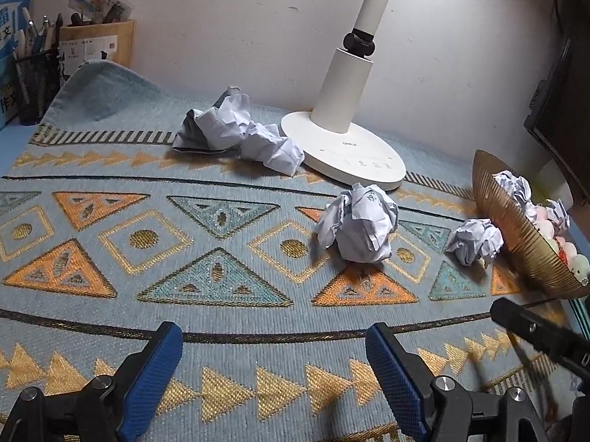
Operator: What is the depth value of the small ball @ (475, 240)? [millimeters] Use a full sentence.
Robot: The distance from the camera to the small ball @ (475, 240) is 204 millimeters.
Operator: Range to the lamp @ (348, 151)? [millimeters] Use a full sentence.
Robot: The estimated depth of the lamp @ (348, 151) from the camera is 284 millimeters.
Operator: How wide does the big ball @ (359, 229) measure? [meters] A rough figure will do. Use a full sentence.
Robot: Measured across, the big ball @ (359, 229) comes to 0.05 meters.
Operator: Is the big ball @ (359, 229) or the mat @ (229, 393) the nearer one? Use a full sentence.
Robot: Weighing the big ball @ (359, 229) against the mat @ (229, 393) for camera distance, the nearer is the mat.
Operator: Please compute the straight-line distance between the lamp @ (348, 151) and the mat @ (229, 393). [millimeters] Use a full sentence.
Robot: Measured in 3D, the distance from the lamp @ (348, 151) to the mat @ (229, 393) is 261 millimeters.
